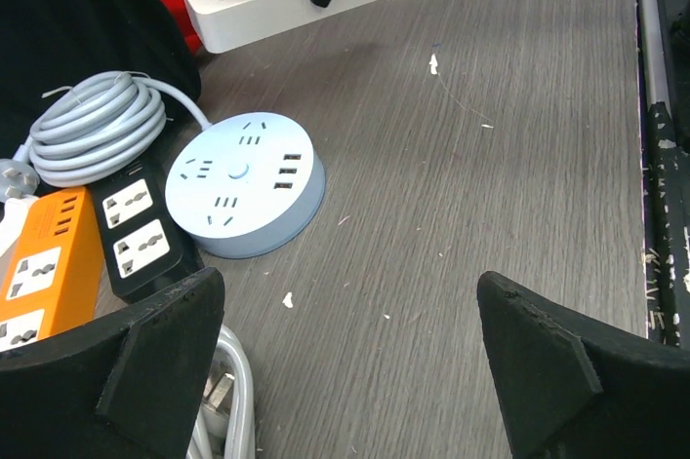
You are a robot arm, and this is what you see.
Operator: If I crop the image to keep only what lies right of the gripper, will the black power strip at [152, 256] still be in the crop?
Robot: no
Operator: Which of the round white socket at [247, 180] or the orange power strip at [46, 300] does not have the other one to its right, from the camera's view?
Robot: the round white socket
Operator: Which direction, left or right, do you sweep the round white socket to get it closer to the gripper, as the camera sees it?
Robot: right
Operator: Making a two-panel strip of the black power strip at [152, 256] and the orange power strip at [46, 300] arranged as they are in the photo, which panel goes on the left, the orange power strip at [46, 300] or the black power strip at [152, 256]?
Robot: the orange power strip
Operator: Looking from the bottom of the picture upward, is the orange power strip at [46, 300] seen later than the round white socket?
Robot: no
